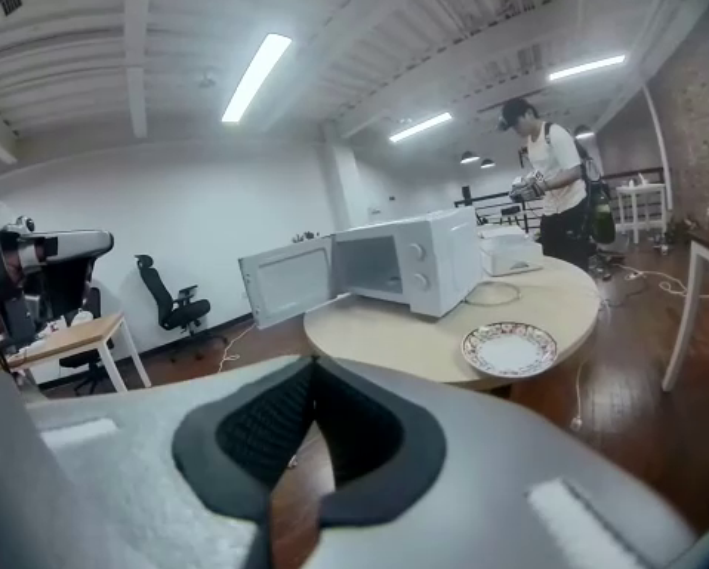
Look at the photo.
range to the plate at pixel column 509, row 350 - 38.3 cm
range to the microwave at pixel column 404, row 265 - 56.2 cm
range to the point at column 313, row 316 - 74.1 cm
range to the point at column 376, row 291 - 73.2 cm
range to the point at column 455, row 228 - 55.7 cm
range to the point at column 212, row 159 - 229.6 cm
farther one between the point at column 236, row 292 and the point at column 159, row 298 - the point at column 236, row 292
